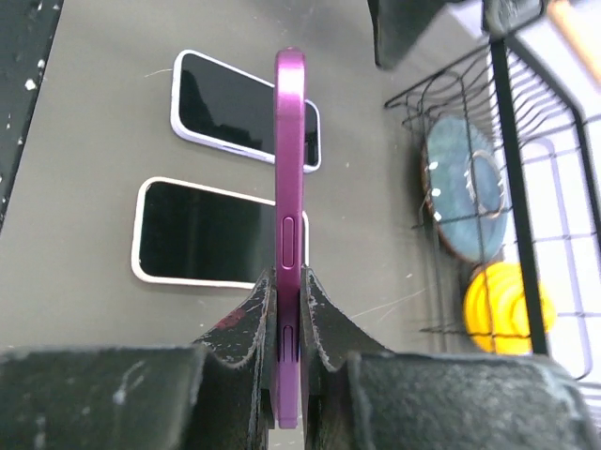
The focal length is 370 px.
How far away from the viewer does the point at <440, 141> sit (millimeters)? 509 millimeters
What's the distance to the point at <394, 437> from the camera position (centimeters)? 3.0 centimeters
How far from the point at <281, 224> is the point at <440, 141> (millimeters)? 460 millimeters
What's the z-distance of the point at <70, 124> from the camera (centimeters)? 24.0 centimeters
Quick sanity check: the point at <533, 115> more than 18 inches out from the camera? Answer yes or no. yes
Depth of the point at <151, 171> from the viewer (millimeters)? 270 millimeters
